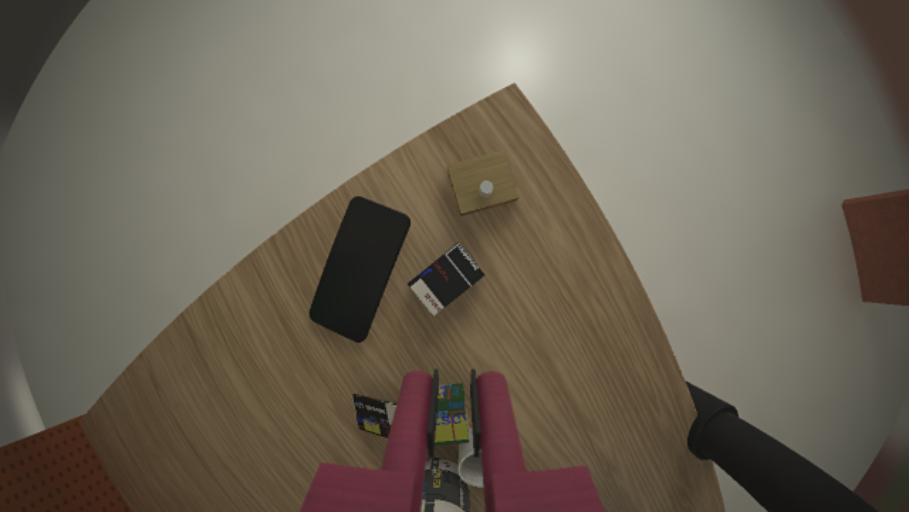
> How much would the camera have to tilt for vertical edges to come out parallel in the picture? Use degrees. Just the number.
89
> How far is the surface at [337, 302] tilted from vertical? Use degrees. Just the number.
90
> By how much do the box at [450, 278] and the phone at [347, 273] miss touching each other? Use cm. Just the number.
2.2
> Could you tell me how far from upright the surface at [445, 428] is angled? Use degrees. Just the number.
90
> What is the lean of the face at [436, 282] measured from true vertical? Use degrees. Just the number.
90
